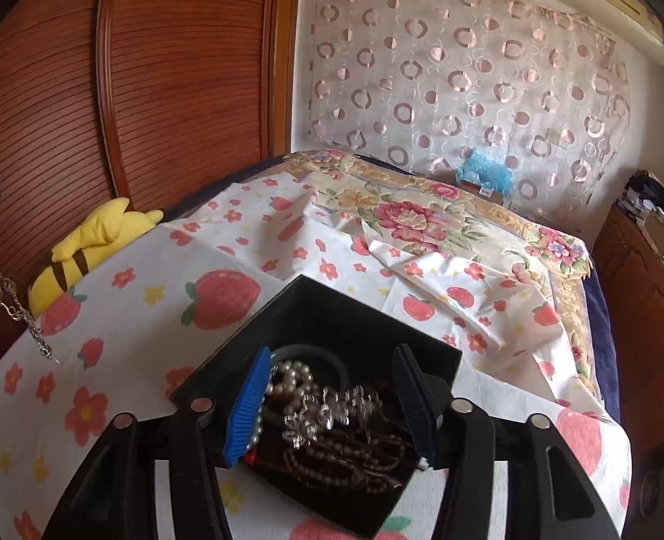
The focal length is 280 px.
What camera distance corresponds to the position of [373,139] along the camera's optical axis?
1869 millimetres

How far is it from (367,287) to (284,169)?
2.246ft

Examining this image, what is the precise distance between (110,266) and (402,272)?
2.088 feet

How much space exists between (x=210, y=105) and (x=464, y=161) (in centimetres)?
158.6

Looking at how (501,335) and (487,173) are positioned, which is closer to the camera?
(501,335)

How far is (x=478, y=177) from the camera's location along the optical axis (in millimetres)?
1577

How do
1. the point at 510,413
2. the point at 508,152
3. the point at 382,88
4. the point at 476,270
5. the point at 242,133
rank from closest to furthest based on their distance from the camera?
the point at 510,413 < the point at 476,270 < the point at 242,133 < the point at 508,152 < the point at 382,88

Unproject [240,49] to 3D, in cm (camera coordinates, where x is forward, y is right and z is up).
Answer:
(78.7, -35.1, 85.7)

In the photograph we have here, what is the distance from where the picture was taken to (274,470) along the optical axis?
0.462 ft

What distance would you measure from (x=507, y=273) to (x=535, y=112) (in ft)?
4.301

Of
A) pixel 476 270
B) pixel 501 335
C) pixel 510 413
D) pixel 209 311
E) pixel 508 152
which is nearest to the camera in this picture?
pixel 510 413

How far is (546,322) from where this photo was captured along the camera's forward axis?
50.0 centimetres

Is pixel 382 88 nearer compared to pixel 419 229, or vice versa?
pixel 419 229

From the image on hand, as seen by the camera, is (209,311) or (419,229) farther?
(419,229)

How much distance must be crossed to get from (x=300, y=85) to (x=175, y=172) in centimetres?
151.9

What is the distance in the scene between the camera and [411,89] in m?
1.522

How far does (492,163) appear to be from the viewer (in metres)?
1.543

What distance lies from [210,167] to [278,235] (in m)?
0.517

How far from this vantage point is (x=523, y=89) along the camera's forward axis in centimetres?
115.4

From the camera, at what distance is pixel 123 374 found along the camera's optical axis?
181mm

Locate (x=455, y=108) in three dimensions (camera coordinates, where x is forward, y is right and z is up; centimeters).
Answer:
(147.1, 79.9, 105.3)

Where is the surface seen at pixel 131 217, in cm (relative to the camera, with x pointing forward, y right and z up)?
(51.4, -46.0, 12.5)

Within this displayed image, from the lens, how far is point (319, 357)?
205 millimetres
